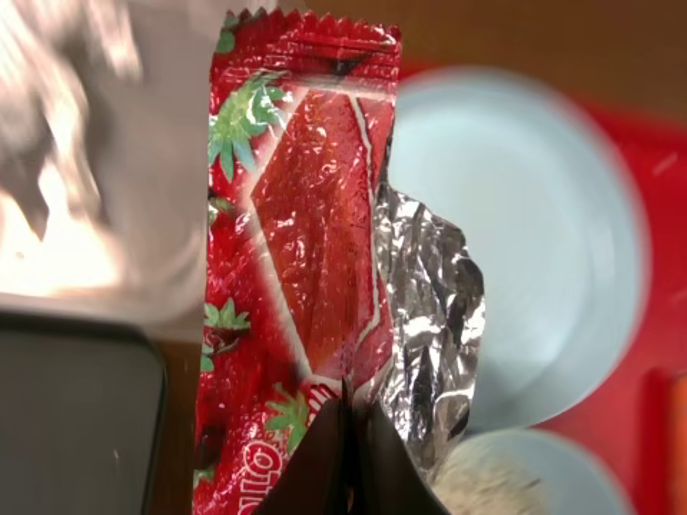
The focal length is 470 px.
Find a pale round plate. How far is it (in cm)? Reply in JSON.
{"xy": [504, 158], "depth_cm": 25.2}
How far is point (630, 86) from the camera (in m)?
0.290
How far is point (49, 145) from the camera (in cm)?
21.5
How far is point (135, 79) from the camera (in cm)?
22.9
